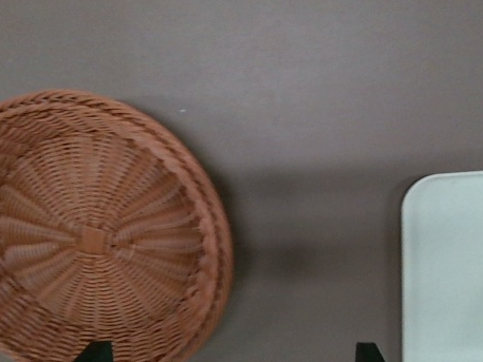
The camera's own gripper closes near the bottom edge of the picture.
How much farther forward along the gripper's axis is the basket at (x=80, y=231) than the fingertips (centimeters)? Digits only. 26.6
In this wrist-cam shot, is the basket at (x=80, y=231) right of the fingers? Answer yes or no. No.
